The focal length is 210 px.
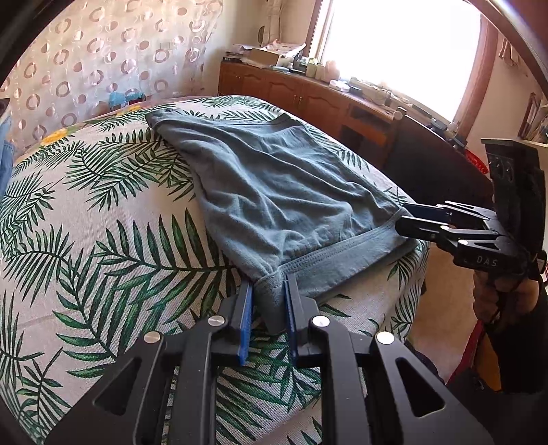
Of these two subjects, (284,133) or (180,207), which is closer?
(180,207)

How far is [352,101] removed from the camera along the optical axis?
3.337ft

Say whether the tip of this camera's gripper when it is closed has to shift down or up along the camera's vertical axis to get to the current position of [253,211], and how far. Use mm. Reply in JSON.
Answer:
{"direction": "up", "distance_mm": 48}

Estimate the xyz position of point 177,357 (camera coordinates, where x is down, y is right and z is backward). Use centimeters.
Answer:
(4.8, -3.4, -6.4)

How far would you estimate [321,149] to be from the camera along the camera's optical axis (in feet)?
0.924

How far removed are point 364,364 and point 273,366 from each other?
5.5cm

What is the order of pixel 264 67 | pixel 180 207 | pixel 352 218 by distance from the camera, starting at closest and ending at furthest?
pixel 180 207 → pixel 352 218 → pixel 264 67

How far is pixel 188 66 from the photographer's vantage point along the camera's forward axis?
4.715 feet

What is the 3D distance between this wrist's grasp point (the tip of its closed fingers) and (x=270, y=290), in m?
0.010

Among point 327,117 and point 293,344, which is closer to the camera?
point 293,344

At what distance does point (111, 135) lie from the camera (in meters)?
0.227

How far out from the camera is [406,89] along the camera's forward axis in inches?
40.87

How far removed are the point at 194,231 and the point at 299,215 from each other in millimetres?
85

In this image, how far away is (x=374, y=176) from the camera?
27.5cm

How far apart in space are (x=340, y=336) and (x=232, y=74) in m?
2.181

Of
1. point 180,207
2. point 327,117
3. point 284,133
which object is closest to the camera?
point 180,207

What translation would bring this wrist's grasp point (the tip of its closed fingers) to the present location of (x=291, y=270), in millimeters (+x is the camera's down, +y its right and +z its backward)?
(-9, 15, -3)

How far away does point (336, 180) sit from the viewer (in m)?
0.216

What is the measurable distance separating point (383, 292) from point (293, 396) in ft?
0.344

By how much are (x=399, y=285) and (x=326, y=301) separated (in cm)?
7.5

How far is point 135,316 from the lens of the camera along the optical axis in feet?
0.333

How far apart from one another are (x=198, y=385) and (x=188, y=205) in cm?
14.4

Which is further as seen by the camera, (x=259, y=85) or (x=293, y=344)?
(x=259, y=85)

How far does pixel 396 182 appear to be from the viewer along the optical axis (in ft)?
2.108

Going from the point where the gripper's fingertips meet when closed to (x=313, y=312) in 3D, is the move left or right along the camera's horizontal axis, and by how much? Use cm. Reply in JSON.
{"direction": "right", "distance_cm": 2.0}

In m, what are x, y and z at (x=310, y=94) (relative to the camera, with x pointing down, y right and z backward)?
(-0.904, 0.280, -1.186)

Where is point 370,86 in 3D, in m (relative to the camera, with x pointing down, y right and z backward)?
(-1.031, 0.733, -1.135)
